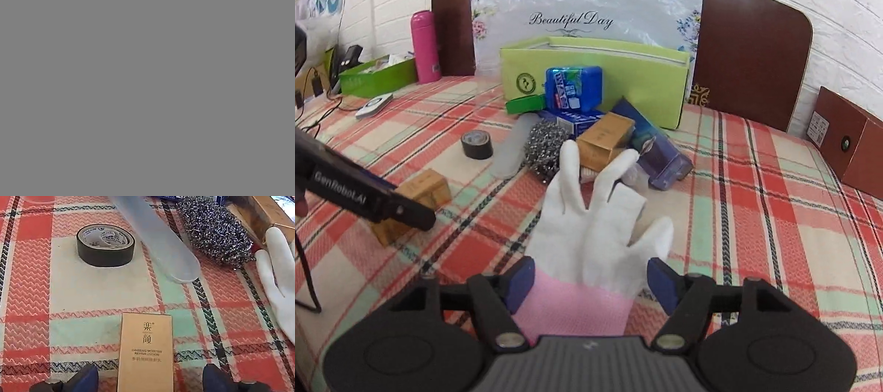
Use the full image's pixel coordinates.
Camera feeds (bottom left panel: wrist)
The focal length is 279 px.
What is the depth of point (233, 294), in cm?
21.7
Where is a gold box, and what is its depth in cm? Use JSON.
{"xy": [263, 210], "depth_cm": 22.0}
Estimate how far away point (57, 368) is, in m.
0.16
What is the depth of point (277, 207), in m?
0.23
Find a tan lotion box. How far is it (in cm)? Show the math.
Location: (146, 378)
Edges: (118, 379), (173, 380)
Size in pixels = √((173 − 118)² + (380 − 379)²) = 55 px
True size ≈ 2.7 cm
Depth = focal length × true size / size in pixels = 279 × 2.7 / 55 = 13.7 cm
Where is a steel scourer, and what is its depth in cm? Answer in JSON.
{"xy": [215, 230], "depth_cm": 21.9}
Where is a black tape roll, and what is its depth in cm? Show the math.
Location: (106, 245)
Edges: (76, 246), (134, 246)
Size in pixels = 134 − 76 = 58 px
True size ≈ 4.5 cm
Depth = focal length × true size / size in pixels = 279 × 4.5 / 58 = 21.6 cm
